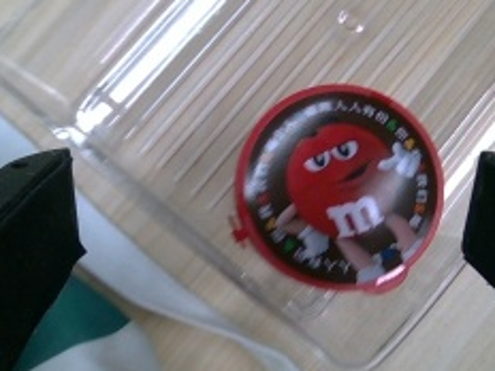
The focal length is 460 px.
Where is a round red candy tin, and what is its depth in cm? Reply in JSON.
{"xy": [338, 175], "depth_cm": 14.2}
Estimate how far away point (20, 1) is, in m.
0.230
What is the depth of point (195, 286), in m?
0.216
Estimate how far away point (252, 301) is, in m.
0.217
